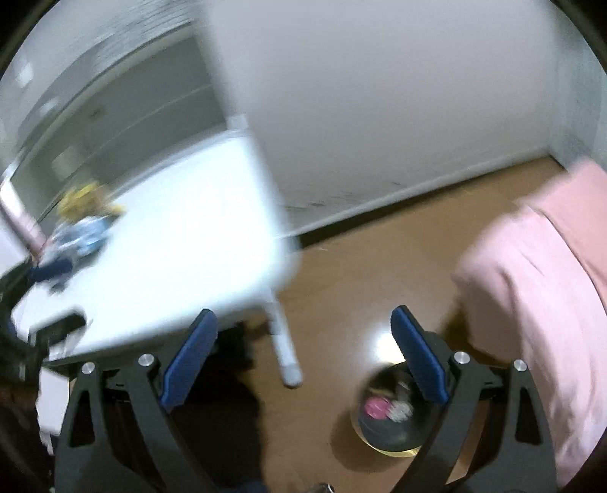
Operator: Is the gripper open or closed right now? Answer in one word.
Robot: Open
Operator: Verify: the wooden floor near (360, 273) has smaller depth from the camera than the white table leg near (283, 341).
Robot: no
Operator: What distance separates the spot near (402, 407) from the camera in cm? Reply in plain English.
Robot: From where the picture was taken, the spot near (402, 407) is about 49 cm away.
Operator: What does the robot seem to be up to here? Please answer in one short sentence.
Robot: It seems to be tidying up, perhaps putting items from the white surface into a container on the floor.
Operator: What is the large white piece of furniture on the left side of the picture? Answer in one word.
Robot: Table
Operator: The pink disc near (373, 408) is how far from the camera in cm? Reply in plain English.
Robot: The z-distance from the camera to the pink disc near (373, 408) is 49 cm.
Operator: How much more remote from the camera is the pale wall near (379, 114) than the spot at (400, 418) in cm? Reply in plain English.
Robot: In this image, the pale wall near (379, 114) is behind the spot at (400, 418) by roughly 23 cm.
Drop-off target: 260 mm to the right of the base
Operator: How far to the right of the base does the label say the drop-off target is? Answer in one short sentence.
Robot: The label puts the drop-off target 260 mm to the right of the base.
